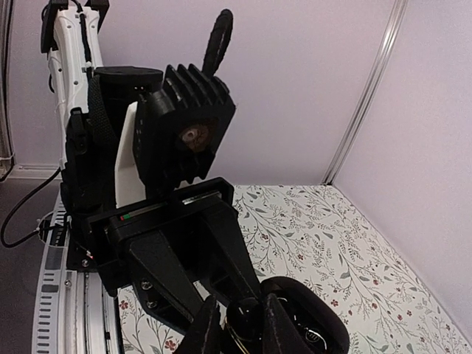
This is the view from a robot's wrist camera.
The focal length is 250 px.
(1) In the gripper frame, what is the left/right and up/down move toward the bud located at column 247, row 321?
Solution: right: 0.3 cm, down: 0.8 cm
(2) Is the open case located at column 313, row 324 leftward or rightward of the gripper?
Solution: right
